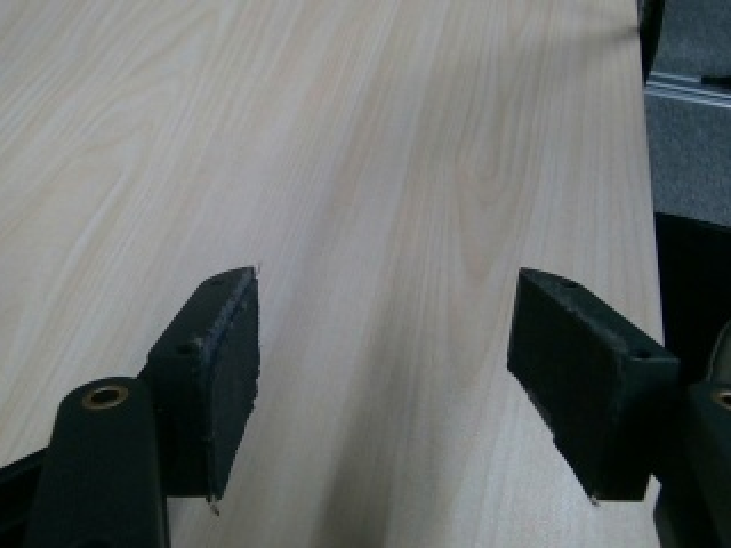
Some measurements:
sensor-to-point at (384,512) distance	6.0 inches
nearer item, the point at (688,49) vs the point at (659,403)	The point at (659,403)
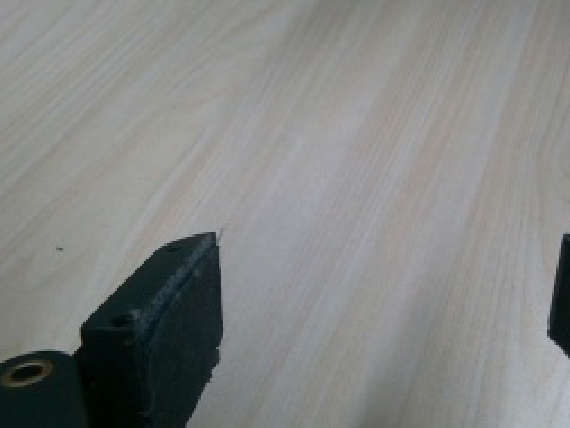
sensor-to-point at (228,264) distance	7.5 inches
nearer item, the point at (359,84) vs the point at (239,19)	The point at (359,84)
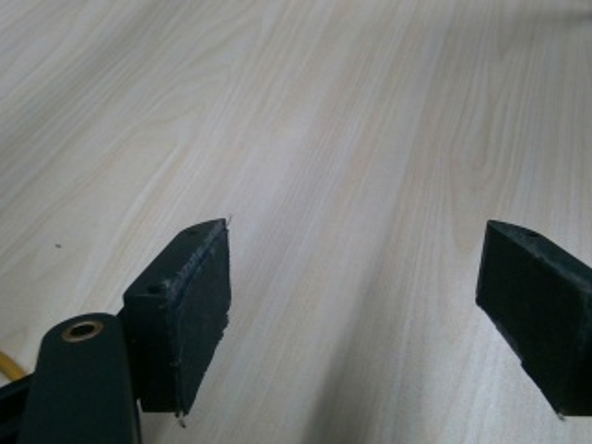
sensor-to-point at (265,426) distance	5.8 inches
nearer item, the point at (234,296) vs the point at (533,300)	The point at (533,300)
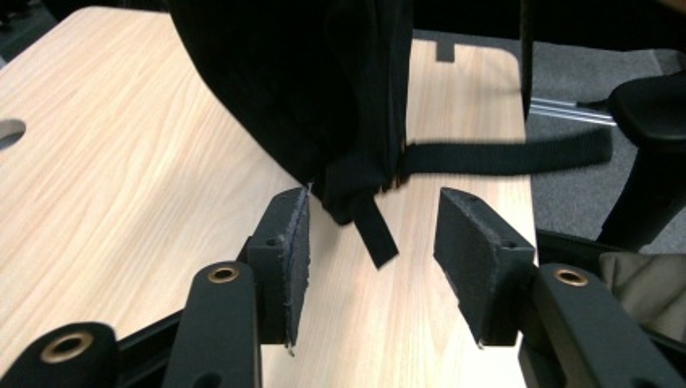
sensor-to-point at (101,67) distance	16.5 inches
nearer item, the point at (347,343) vs the point at (4,231)	The point at (347,343)
